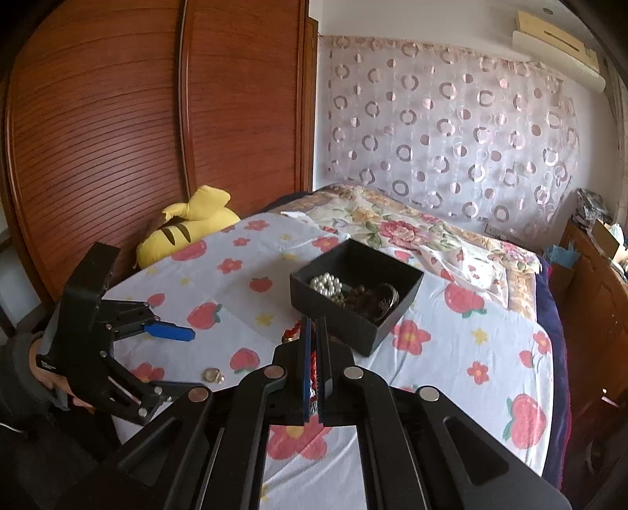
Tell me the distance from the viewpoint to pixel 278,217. 54.8 cm
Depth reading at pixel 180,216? 68.2 cm
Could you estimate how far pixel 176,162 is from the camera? 75.1 cm
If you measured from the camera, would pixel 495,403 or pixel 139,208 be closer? pixel 495,403
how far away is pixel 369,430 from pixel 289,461 17.0 cm
